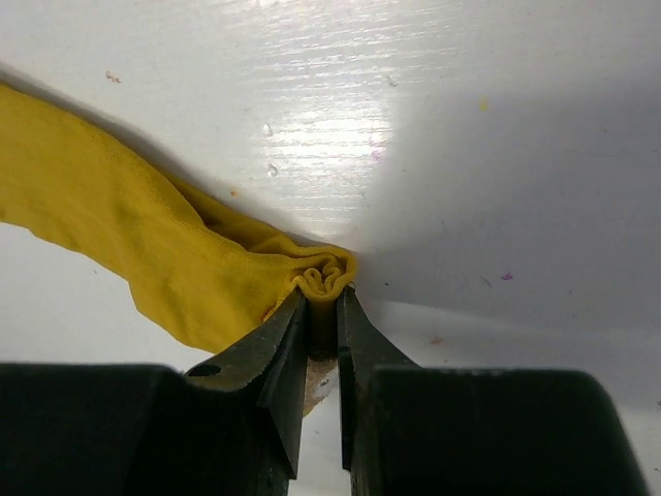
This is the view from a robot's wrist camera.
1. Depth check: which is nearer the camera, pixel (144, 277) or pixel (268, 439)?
The nearer one is pixel (268, 439).
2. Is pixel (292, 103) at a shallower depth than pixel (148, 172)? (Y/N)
Y
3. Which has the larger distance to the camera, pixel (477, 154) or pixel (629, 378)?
Farther: pixel (629, 378)
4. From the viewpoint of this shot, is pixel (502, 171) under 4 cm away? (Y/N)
N
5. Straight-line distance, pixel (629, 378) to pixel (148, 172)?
Roughly 17.6 cm in a straight line.
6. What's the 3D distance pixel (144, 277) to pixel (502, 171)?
That's roughly 14.6 cm.
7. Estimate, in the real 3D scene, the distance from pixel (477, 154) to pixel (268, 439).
It's about 8.3 cm.
